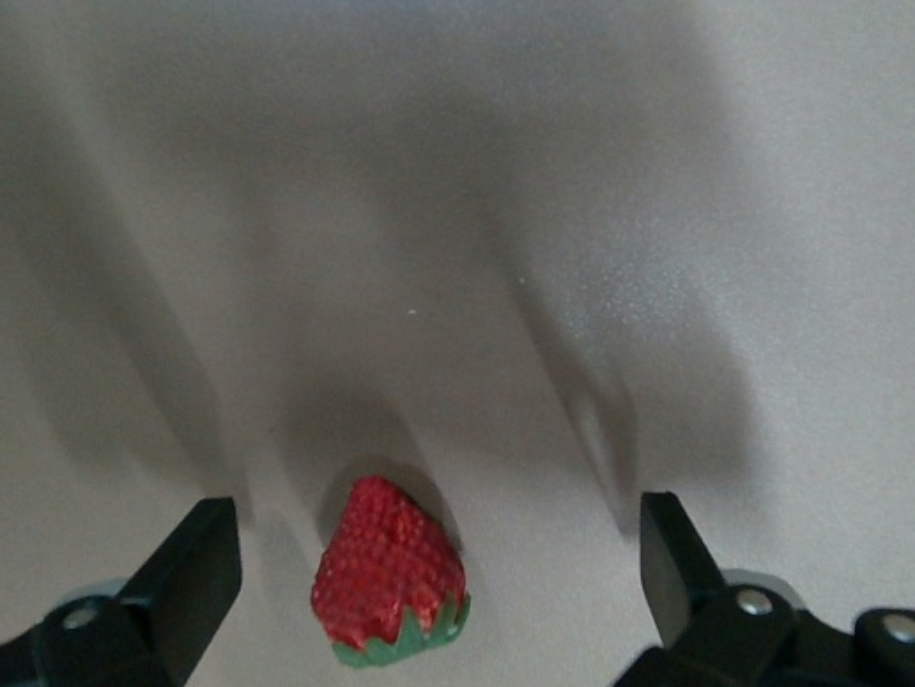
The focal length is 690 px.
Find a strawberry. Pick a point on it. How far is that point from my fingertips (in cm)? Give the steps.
Where the fingertips would meet: at (440, 533), depth ≈ 16.4 cm
Strawberry: at (388, 590), depth ≈ 13.7 cm
Forward = object depth - fingertip depth = 13.7 - 16.4 = -2.7 cm
Right of the fingertips ≈ -0.9 cm
Down from the fingertips ≈ 0.2 cm
Straight-line distance = √(forward² + right² + down²) = √((-2.7)² + (-0.9)² + 0.2²) = 2.9 cm
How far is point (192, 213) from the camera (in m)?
0.151
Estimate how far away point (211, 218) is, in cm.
15.1
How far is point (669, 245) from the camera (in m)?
0.146
